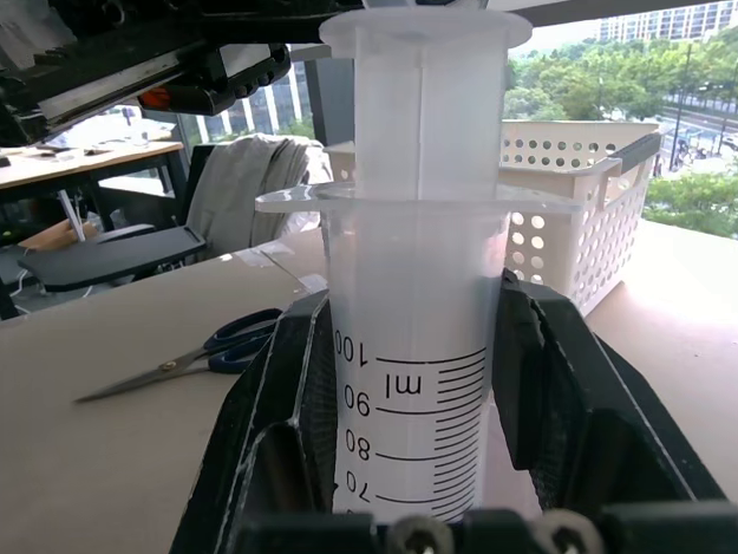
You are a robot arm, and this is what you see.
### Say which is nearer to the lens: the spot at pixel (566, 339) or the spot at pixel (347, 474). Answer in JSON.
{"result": "spot at pixel (566, 339)"}

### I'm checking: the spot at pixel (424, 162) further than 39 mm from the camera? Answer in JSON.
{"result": true}

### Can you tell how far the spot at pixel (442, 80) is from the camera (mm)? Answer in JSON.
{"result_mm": 76}

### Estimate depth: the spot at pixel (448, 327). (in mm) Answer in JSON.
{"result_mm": 82}

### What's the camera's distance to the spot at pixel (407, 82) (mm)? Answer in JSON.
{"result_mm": 75}

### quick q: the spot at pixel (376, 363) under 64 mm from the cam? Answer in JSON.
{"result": false}

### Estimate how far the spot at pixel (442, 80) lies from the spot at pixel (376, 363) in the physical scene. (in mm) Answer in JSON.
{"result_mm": 50}

